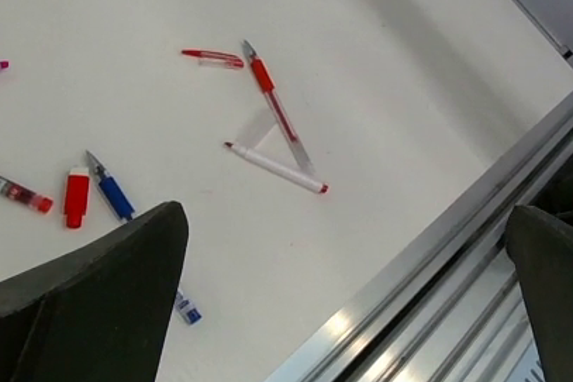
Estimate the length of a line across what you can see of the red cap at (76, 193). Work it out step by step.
True size ≈ 3.8 cm
Edges: (74, 229), (78, 171)
Size in the image = √((78 - 74)² + (229 - 171)²) = 58 px
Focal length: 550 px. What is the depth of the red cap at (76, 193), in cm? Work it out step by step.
Distance = focal length × true size / size in the image = 550 × 3.8 / 58 = 36.0 cm
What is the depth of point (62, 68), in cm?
39.6
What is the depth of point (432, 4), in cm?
64.5
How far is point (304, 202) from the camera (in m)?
0.438
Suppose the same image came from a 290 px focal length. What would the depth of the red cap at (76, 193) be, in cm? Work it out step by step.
Distance = focal length × true size / size in the image = 290 × 3.8 / 58 = 19.0 cm
